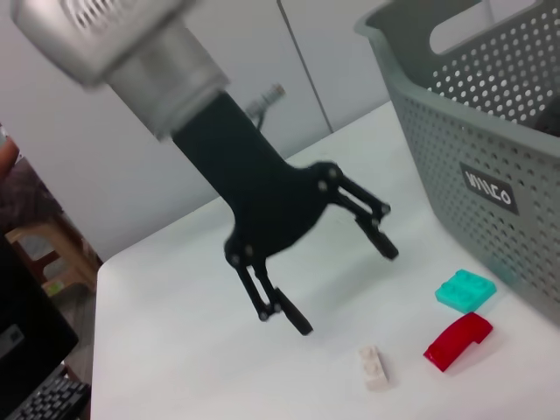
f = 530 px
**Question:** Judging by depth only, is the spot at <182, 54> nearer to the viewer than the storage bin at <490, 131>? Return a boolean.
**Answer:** false

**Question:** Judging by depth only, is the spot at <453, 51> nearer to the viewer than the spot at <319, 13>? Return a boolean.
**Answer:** true

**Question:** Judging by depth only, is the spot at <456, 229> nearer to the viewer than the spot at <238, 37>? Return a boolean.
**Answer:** true

